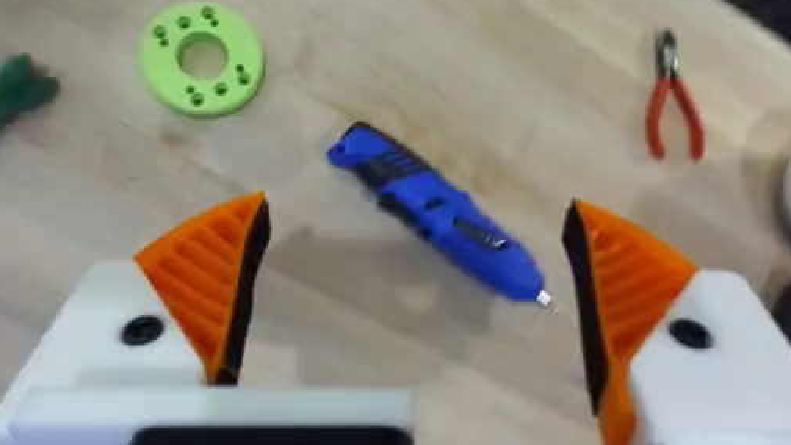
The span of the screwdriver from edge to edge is 2 inches.
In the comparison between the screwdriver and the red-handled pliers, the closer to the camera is the screwdriver.
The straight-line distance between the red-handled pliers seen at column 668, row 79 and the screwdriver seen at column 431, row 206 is 11 inches.
